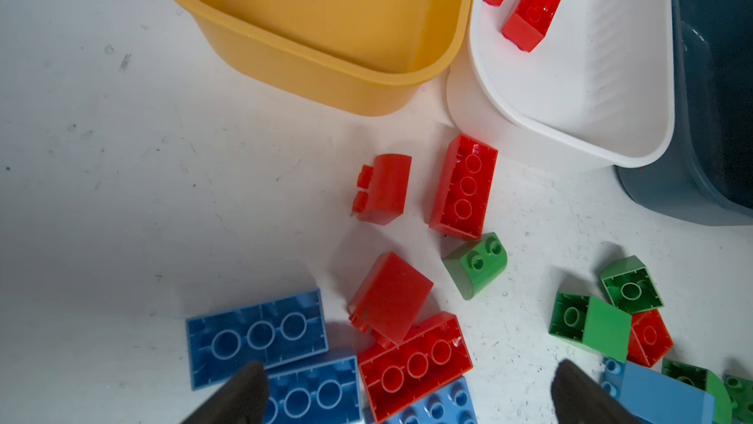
**Slicing the image top to bottom at a point between the blue brick @ [273, 332] and the green brick @ [586, 321], would the green brick @ [586, 321] be in the left or right half?
(A) right
(B) left**
A

**Were the green brick @ [586, 321] exchanged with an item placed at the very middle of the picture, in which direction, right or left, would the item be carried?
(A) right
(B) left**
A

**Hit the white tub @ [572, 104] from its left side, as seen in the image: would it move toward the picture's middle?
(A) yes
(B) no**
B

**If the white tub @ [572, 104] gets towed away from the middle of the image, which side goes last, left or right?
(A) left
(B) right**
A

**From the camera's view, which way would the blue brick @ [273, 332] have to be slid to move it away from the gripper, right or left?
(A) left
(B) right**
A

